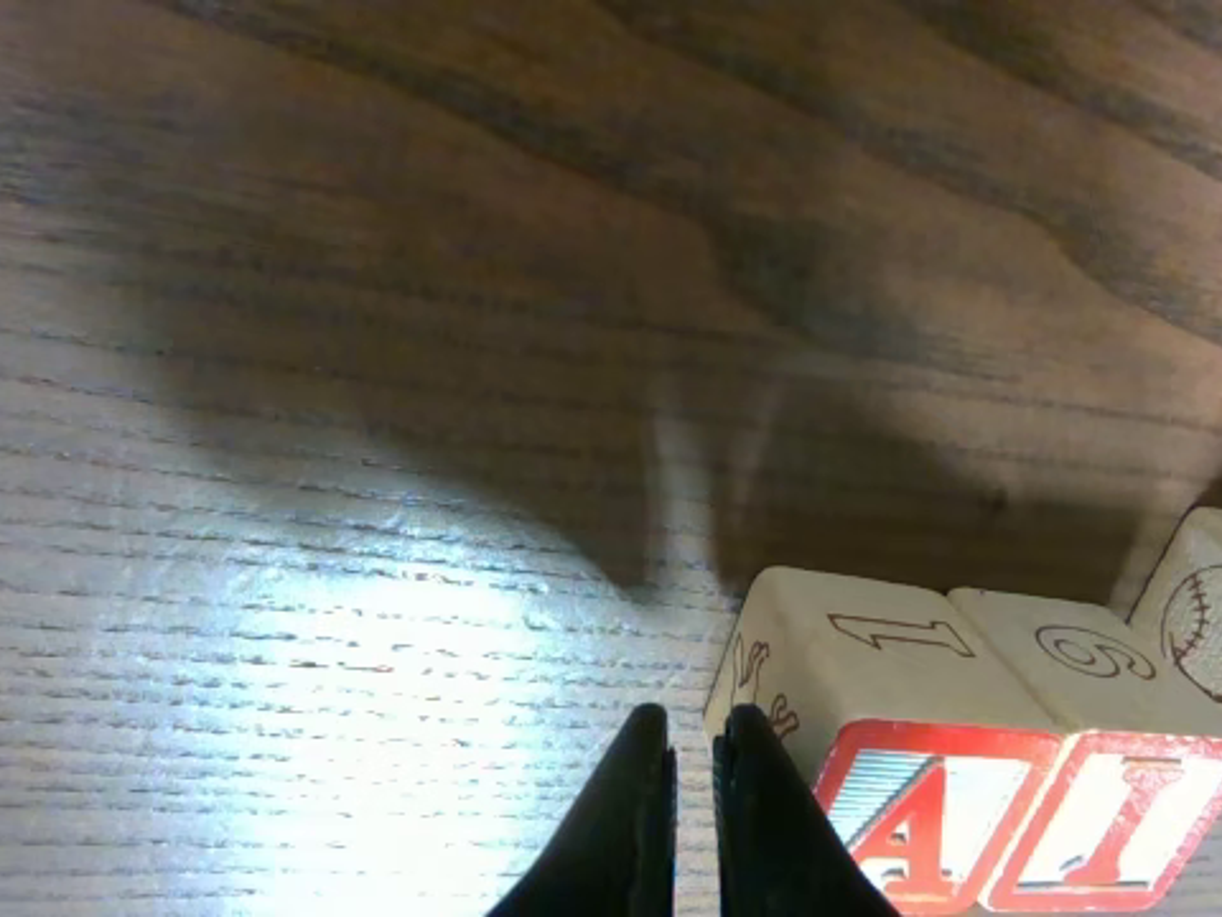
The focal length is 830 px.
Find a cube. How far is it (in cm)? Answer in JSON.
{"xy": [912, 724], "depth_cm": 8.7}
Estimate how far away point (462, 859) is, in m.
0.121
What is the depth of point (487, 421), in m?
0.094
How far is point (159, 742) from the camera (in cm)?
10.2
